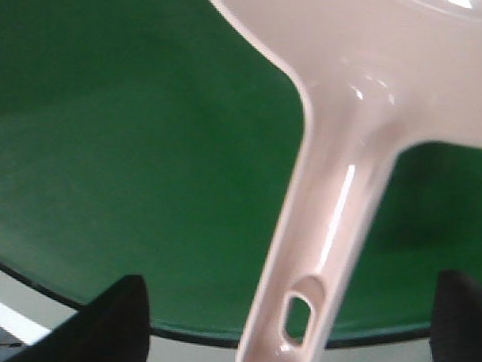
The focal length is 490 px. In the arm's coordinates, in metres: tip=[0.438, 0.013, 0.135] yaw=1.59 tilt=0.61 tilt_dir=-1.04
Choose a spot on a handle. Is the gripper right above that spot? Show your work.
Handle: pixel (322, 234)
Going straight down, the gripper lands at: (365, 206)
Gap right in the image ≈ -0.012 m
Gap up in the image ≈ -0.016 m
Image right, in the arm's axes = (cos(yaw), sin(yaw)) = (cos(1.59), sin(1.59)) = (-0.019, 1.000)
Image up, in the arm's axes = (-sin(yaw), cos(yaw)) = (-1.000, -0.019)
Move = gap right × image right + gap up × image up = -0.012 × (-0.019, 1.000) + (-0.016) × (-1.000, -0.019) = (0.016, -0.012) m
Goal = tip + move = (0.438, 0.013) + (0.016, -0.012) = (0.454, 0.001) m
Distance to move = √(0.016² + (-0.012)²) = 0.02000 m
Lined up (within 0.02 m)? 0.02000 ≥ 0.02, so no
